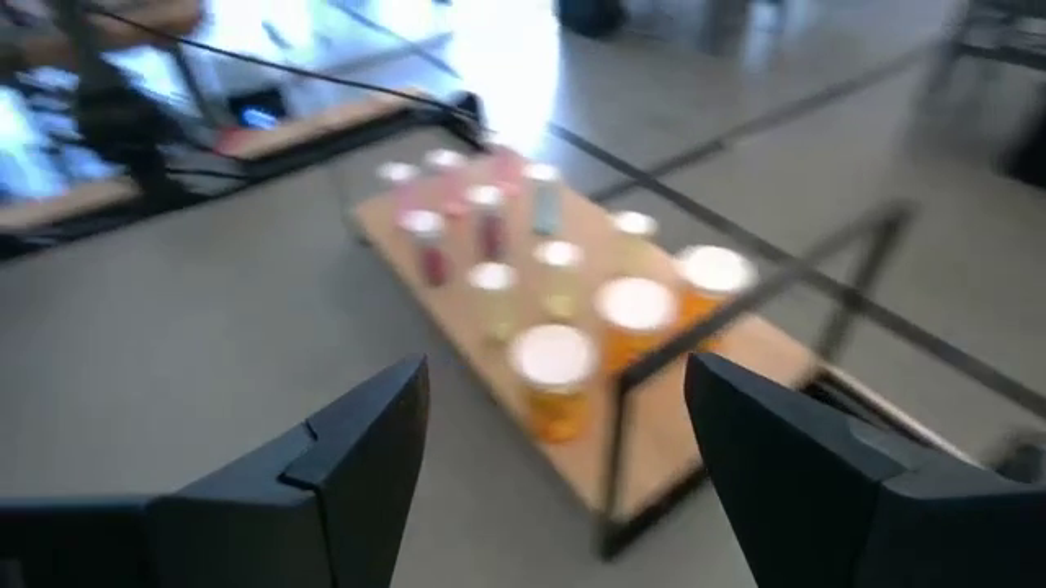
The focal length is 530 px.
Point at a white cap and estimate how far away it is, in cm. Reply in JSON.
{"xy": [549, 350], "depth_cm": 31.4}
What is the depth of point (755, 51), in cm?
296.7
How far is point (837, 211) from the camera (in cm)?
185.8
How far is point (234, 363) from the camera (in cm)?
45.0
